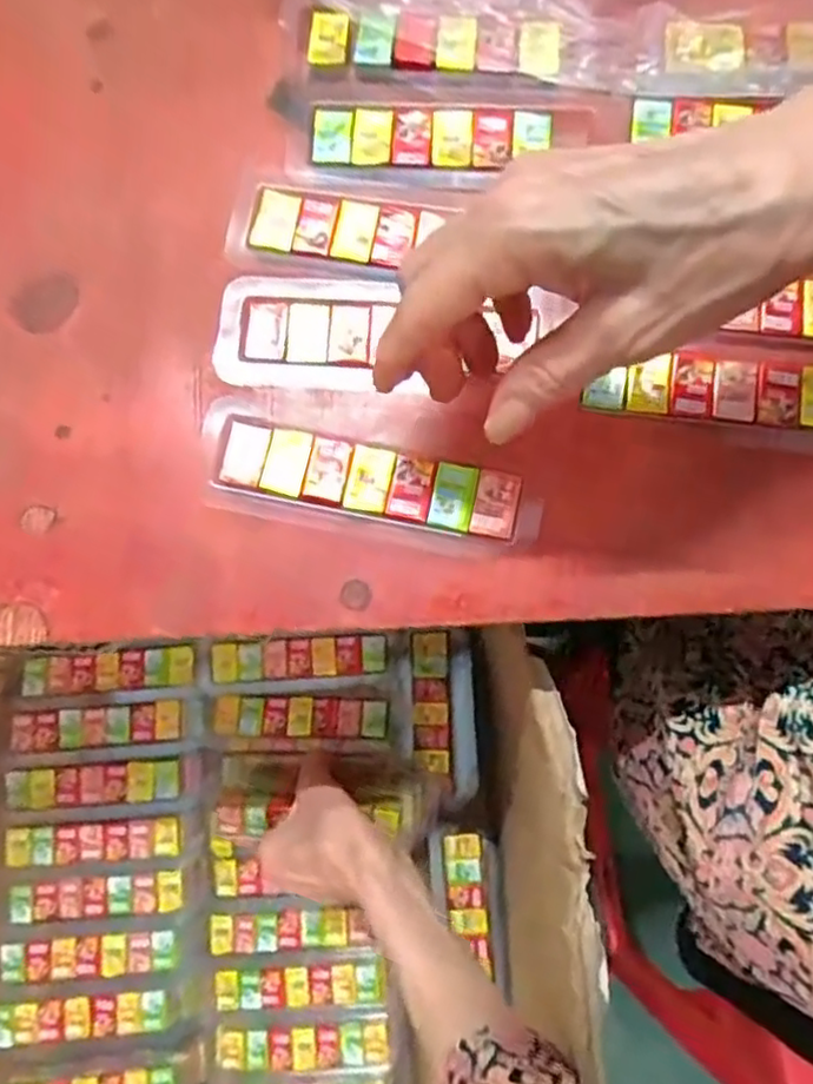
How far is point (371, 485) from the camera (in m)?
0.29
